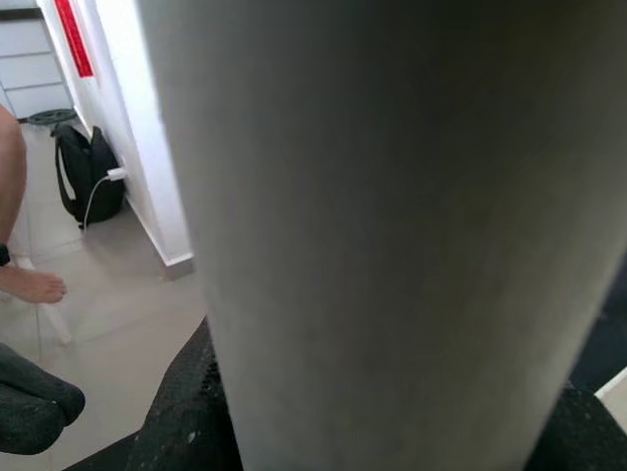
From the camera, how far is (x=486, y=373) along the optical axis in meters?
0.056

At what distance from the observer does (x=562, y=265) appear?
4.9cm

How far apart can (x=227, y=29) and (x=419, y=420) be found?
5.7 cm

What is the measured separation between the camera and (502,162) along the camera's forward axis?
0.138ft

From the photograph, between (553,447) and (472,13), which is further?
(553,447)

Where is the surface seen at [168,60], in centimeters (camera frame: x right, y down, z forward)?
(-1.7, -2.0, 4.7)

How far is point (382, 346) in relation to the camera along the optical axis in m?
0.053

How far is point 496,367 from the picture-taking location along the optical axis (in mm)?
55

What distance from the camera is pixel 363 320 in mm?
52

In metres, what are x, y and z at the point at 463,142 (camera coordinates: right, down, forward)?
(0.015, -0.009, 0.041)

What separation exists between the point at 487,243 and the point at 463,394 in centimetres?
2.4

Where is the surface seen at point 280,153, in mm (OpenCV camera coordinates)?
(-4, -9, 45)

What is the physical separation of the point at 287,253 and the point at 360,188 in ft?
0.039

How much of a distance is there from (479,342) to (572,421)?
0.083ft

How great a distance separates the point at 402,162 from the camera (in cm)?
4.3

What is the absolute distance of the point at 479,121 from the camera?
0.040 meters

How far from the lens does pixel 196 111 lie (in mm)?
47
